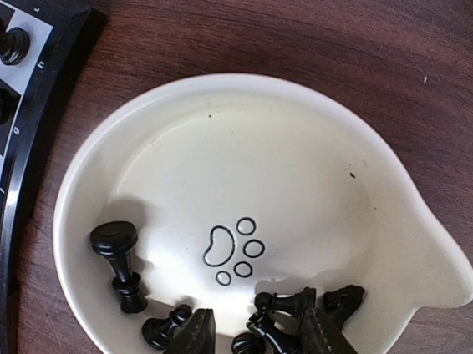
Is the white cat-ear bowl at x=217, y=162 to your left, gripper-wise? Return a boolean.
True
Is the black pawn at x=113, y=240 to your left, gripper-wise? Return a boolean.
True
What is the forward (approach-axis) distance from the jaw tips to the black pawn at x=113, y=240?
0.4 inches
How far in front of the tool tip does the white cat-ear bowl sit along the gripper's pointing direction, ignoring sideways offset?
1.2 inches
